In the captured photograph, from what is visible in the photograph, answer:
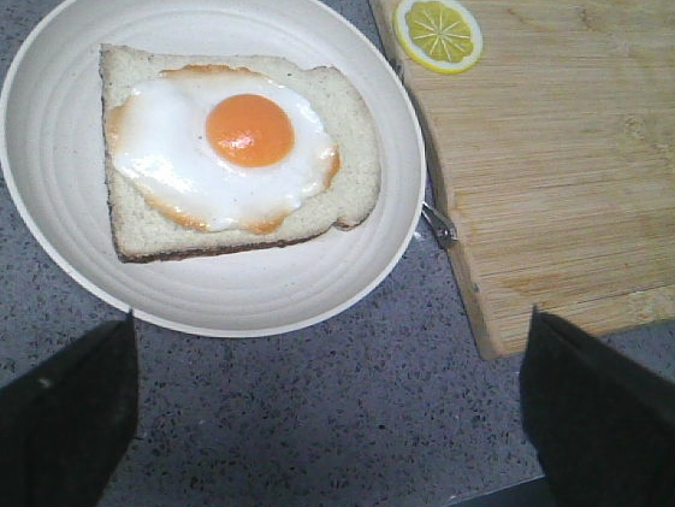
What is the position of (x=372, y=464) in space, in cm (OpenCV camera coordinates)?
(1.5, 9.3, 27.0)

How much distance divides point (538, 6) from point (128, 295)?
325mm

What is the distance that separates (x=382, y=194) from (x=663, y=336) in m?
0.185

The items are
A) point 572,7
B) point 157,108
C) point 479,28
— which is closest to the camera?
point 157,108

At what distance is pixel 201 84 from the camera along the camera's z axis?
278 millimetres

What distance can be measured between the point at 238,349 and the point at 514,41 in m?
0.262

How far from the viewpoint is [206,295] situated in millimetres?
264

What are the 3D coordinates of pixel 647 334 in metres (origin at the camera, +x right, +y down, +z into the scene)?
(0.177, 0.045, 0.345)

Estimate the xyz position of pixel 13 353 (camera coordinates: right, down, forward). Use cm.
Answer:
(-12.9, 4.0, 23.8)

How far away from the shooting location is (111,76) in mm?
270

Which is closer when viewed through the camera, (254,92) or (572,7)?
(254,92)

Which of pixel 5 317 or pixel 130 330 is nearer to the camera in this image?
pixel 130 330

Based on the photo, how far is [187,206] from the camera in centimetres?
25.7

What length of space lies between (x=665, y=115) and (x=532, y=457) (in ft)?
0.818

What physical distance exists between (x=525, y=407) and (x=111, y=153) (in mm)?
213

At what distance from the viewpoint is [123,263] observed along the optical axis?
258 mm

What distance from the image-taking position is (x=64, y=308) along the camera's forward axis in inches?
9.84

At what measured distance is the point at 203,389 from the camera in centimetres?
25.7

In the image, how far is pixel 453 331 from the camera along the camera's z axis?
30.6 cm

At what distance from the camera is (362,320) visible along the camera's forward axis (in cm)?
29.2

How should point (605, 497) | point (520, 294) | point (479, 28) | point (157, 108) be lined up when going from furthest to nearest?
point (479, 28) > point (520, 294) > point (157, 108) > point (605, 497)

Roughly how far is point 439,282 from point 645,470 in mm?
239

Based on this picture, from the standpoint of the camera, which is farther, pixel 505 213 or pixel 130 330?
pixel 505 213
